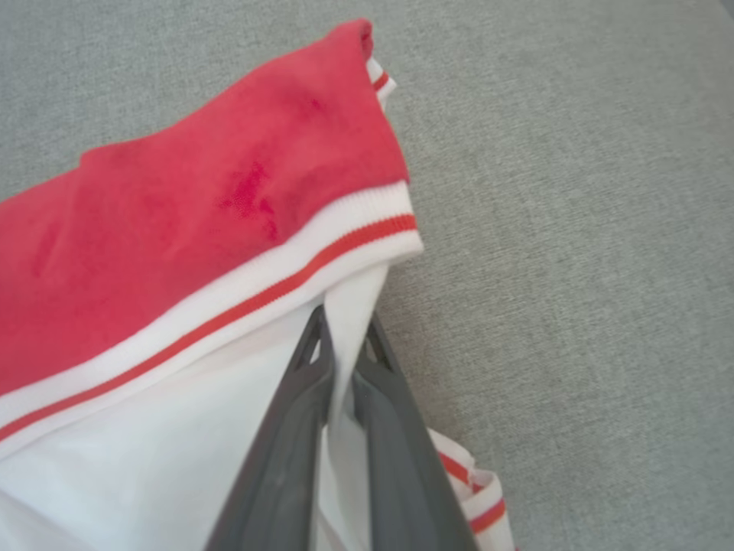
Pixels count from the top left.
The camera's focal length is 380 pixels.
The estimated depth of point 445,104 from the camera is 16.1 cm.
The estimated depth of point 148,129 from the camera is 15.6 cm.
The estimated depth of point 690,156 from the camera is 15.8 cm.
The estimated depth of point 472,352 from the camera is 13.4 cm.
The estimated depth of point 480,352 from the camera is 13.4 cm.
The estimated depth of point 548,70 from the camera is 16.8 cm.
